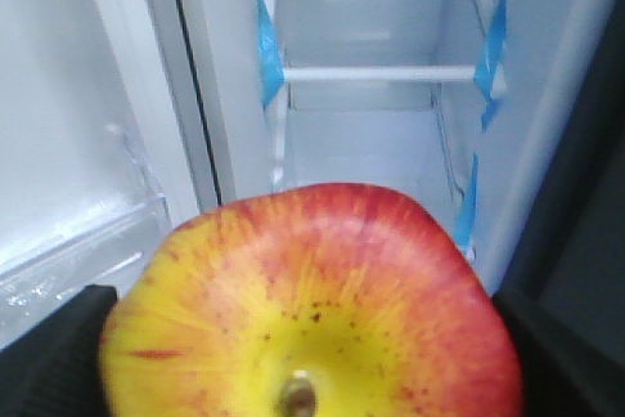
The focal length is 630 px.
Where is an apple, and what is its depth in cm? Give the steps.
Pixel: (309, 350)
Edges: (102, 344), (512, 344)
Size in the image = 512 − 102 = 410 px
Actual size ≈ 6.6 cm
Depth = focal length × actual size / size in the image = 630 × 6.6 / 410 = 10.1 cm
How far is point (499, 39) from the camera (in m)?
0.76
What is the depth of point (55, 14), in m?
0.42
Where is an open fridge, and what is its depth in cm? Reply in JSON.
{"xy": [372, 3], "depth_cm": 107.6}
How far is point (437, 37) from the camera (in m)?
1.11
